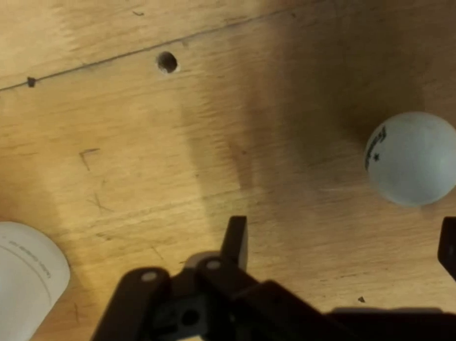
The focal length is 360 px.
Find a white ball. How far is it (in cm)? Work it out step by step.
Pixel: (415, 158)
Opposite edges: (398, 114), (432, 202)
Apparent span = sqrt((432 - 398)**2 + (202 - 114)**2) = 94 px
Actual span ~ 3.8 cm
Distance = focal length * actual span / apparent span = 360 * 3.8 / 94 = 14.6 cm
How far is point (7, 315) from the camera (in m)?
0.169
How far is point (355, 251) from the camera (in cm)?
20.1
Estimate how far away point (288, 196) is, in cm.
19.1
